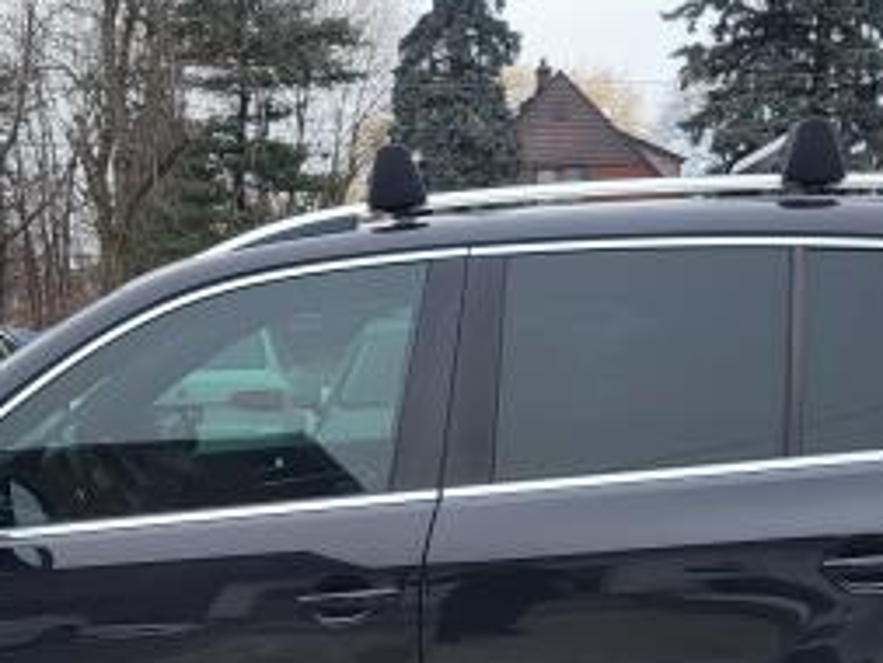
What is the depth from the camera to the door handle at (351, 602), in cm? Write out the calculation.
Opposite edges: (298, 604), (401, 597)
True size across the line of sight ≈ 18.5 cm
Size in pixels = √((401 - 298)² + (604 - 597)²) = 103 px
Focal length ≈ 1680 px
Distance = focal length · true size / size in pixels = 1680 · 18.5 / 103 = 301.7 cm
